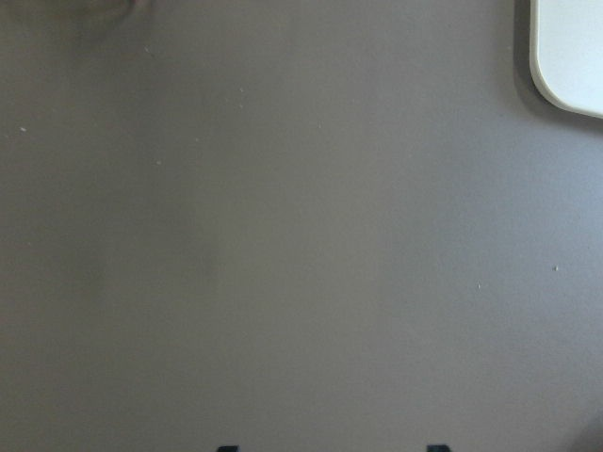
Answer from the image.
Question: Which one's nearer, the point at (261, 164) or the point at (594, 416)?
Answer: the point at (261, 164)

Question: Between the point at (377, 165) and the point at (261, 164), how far is it in inches?
Answer: around 3.0 inches

Question: camera to the point at (496, 137) distance pls
(in inches)
Answer: around 12.4 inches

Question: Please tell me the depth of the point at (390, 220) as seen from the camera. (in inches)
Answer: around 11.4 inches

Question: Which sits in front relative to the camera, the point at (377, 165) or the point at (2, 396)?
Answer: the point at (2, 396)

